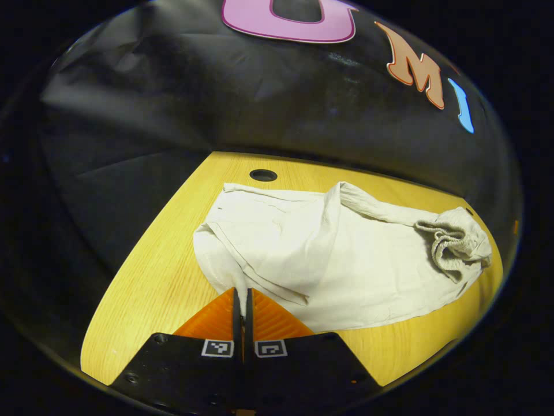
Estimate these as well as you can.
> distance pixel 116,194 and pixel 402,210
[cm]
54.2
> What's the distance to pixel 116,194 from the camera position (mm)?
275
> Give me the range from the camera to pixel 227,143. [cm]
37.7
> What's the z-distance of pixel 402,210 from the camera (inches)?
10.1
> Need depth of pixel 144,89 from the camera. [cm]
22.0
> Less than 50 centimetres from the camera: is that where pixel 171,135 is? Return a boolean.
True
